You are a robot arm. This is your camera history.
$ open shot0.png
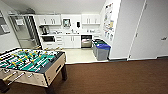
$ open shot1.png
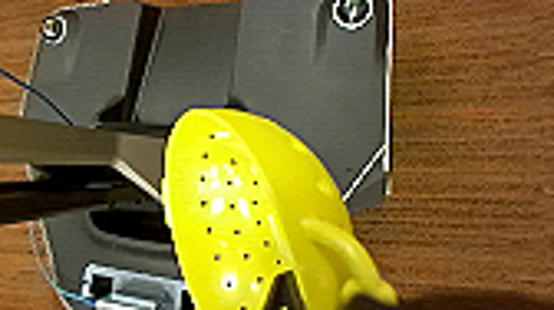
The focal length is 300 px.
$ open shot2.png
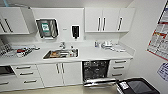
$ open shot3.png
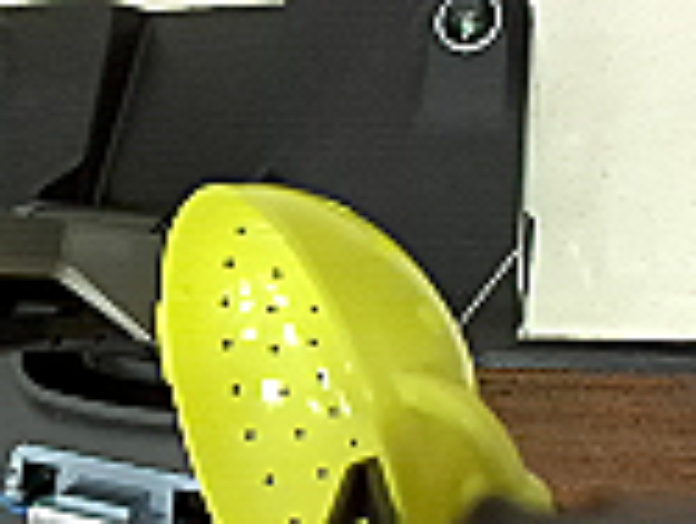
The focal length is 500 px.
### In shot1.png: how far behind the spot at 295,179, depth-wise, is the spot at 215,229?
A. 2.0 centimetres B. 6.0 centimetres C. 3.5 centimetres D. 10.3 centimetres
B.

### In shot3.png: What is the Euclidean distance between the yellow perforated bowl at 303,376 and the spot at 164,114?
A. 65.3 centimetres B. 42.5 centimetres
B.

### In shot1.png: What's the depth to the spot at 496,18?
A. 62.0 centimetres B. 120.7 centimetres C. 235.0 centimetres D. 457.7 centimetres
A.

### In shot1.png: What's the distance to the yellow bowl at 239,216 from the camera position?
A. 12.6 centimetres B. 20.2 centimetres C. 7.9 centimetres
B.

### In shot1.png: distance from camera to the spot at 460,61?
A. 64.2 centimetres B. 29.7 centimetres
A.

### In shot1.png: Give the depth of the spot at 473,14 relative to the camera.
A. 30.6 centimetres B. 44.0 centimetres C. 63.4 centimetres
C.

